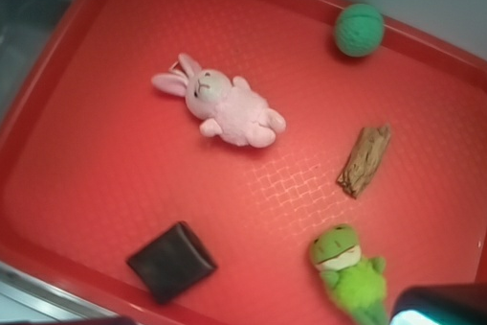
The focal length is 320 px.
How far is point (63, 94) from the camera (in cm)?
26.4
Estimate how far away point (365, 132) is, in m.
0.275
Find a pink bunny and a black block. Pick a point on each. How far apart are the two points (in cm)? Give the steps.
Pink bunny: at (224, 103), depth: about 25.4 cm
Black block: at (171, 260), depth: about 23.4 cm
Gap in the image plane: about 12.9 cm
Depth gap = 25.4 - 23.4 = 2.0 cm
Straight-line distance = sqrt(gap in the image plane^2 + depth gap^2) = sqrt(12.9^2 + 2.0^2) = 13.1 cm
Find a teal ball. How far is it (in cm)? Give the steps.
Location: (357, 29)
Edges: (359, 3), (359, 57)
Size in the image = 57 - 3 = 54 px
Real size: about 4.7 cm
Depth = focal length * real size / size in the image = 320 * 4.7 / 54 = 27.9 cm
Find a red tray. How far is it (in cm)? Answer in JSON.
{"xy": [71, 223], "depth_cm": 24.9}
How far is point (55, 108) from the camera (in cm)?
26.1
